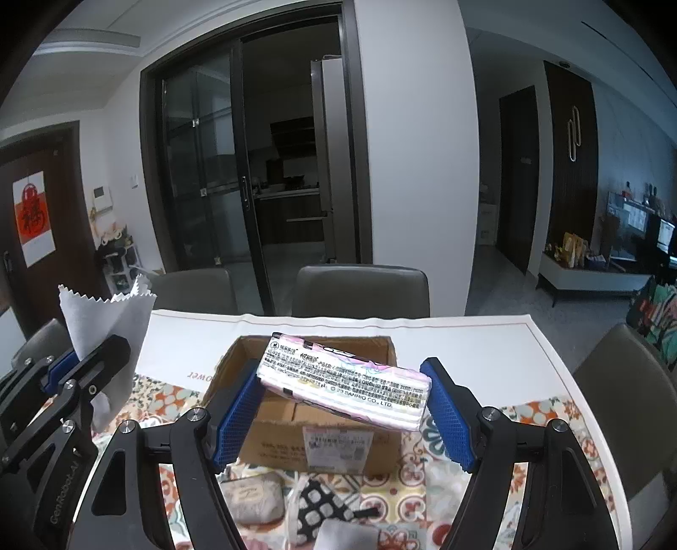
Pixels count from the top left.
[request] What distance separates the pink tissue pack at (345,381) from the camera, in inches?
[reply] It's about 4 inches away.
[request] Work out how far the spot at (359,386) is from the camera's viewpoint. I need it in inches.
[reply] Close to 4 inches.
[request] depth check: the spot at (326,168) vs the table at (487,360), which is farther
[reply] The spot at (326,168) lies farther out.
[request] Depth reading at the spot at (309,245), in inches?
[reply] Estimated at 137 inches.
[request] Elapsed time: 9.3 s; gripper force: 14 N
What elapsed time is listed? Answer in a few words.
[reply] 9.3 seconds
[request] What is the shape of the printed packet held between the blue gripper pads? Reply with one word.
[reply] Rectangular
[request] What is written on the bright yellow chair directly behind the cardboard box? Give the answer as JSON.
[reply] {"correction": "The chair behind the cardboard box is dark grey, not bright yellow", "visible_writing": null}
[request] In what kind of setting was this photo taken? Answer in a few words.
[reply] Inside a home
